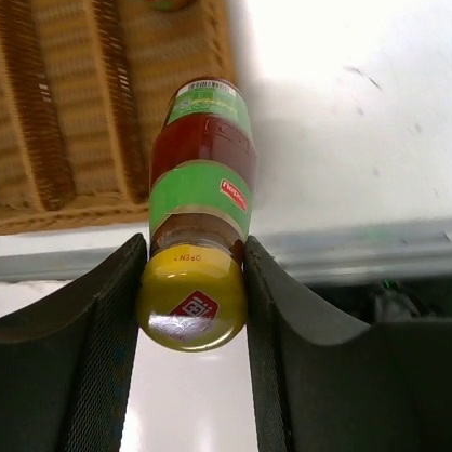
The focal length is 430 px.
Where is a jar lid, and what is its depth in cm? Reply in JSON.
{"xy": [193, 297], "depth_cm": 11.1}
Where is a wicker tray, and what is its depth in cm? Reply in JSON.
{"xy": [41, 76], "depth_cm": 39.6}
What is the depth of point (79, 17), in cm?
38.3
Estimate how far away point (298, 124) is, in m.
0.38
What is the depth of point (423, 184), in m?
0.37
